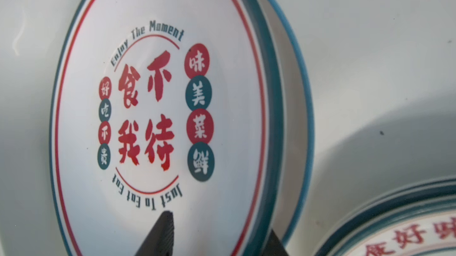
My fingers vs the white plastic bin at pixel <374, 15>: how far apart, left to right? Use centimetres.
Probably 9.2 cm to the right.

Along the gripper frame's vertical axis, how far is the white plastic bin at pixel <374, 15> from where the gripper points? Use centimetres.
Shift 7.4 cm up.

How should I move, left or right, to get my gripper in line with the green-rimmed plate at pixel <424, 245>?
My answer: right.

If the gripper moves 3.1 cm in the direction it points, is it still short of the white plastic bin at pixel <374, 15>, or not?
Yes

